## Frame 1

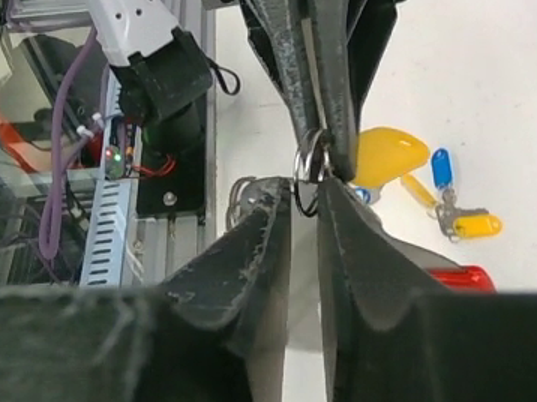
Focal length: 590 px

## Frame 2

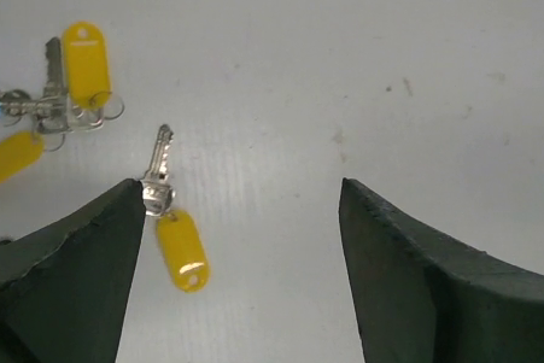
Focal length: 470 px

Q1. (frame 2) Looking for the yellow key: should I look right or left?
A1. left

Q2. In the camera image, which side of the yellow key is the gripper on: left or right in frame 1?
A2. left

